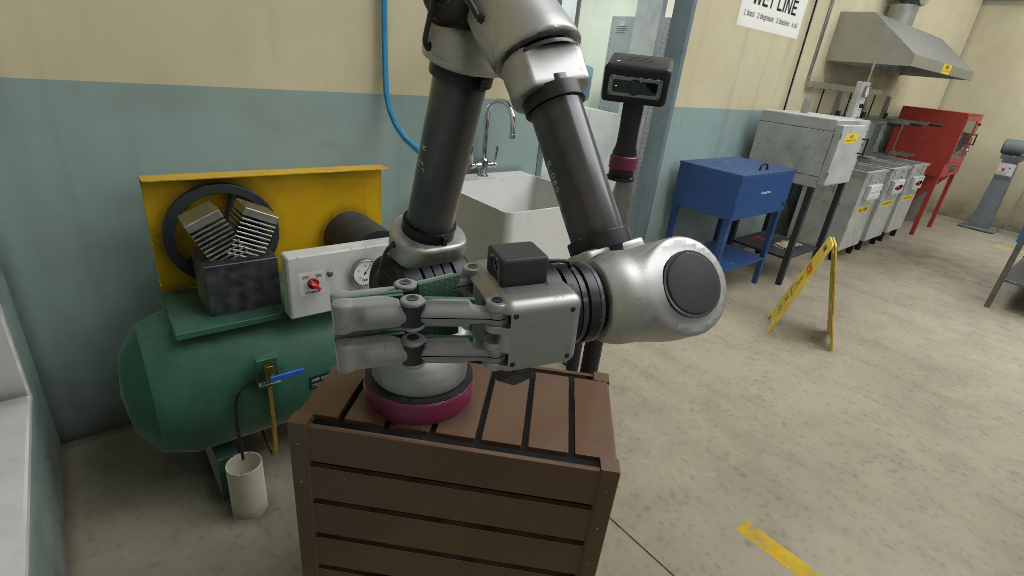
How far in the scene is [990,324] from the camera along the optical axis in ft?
11.905

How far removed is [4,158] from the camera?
1428 mm

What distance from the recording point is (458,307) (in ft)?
1.106

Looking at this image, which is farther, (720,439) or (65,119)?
(720,439)

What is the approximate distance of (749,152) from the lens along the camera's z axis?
407.3 cm

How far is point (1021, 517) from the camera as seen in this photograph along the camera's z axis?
193.1 centimetres

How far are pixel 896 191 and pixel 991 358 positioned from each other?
230.4 cm

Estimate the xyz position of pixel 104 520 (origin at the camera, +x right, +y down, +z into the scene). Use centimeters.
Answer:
(-122.5, 69.9, 153.7)

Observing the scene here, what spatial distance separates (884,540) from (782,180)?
7.872 ft

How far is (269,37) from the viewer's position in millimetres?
1717

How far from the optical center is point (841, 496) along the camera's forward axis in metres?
1.936

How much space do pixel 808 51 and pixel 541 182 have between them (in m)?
3.016

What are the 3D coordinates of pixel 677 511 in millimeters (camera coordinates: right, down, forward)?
(580, 783, 1790)

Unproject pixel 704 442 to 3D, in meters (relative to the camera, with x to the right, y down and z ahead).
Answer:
(0.807, 0.648, 2.143)

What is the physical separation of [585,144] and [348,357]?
290 mm

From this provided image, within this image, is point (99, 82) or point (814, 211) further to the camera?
point (814, 211)

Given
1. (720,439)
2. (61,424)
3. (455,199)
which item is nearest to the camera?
(455,199)

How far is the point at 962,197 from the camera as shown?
6.823 metres

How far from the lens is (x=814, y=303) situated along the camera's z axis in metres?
3.656

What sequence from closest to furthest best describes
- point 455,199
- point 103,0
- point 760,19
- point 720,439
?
1. point 455,199
2. point 103,0
3. point 720,439
4. point 760,19

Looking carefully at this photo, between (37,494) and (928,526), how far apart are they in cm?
276.5

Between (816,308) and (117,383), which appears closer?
(117,383)

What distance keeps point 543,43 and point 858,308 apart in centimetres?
403.4
